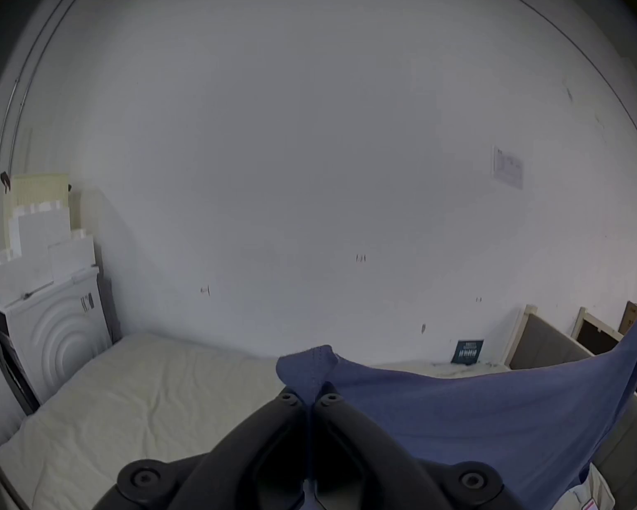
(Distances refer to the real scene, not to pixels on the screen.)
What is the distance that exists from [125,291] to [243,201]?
2.666 ft

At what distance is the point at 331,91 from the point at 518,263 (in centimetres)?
114.3

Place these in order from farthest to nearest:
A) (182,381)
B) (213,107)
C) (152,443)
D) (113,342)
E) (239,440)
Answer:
(113,342) → (213,107) → (182,381) → (152,443) → (239,440)

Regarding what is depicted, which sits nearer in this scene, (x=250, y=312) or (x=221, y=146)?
(x=221, y=146)

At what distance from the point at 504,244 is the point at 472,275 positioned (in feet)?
0.75

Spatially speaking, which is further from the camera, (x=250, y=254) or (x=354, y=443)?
(x=250, y=254)

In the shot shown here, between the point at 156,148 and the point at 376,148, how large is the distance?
92.6 centimetres

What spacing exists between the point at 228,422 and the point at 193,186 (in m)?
0.88

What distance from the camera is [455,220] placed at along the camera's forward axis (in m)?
0.86

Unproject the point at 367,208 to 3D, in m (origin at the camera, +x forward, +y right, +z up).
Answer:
(0.866, 0.186, 0.179)

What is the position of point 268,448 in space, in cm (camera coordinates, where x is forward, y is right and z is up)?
(5.5, -1.5, -6.0)

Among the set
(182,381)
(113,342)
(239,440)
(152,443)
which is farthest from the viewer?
(113,342)

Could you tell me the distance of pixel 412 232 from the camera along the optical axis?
0.88 m

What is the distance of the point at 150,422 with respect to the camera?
0.46 metres

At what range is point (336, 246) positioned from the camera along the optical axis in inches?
35.19

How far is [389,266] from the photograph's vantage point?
0.90 m

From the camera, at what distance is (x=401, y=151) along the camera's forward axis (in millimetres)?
822

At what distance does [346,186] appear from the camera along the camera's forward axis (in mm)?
853

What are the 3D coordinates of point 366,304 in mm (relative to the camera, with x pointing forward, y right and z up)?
(932, 196, -198)

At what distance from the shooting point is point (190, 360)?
811 millimetres

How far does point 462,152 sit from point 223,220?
3.341 ft

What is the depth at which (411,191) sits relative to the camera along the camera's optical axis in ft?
2.79
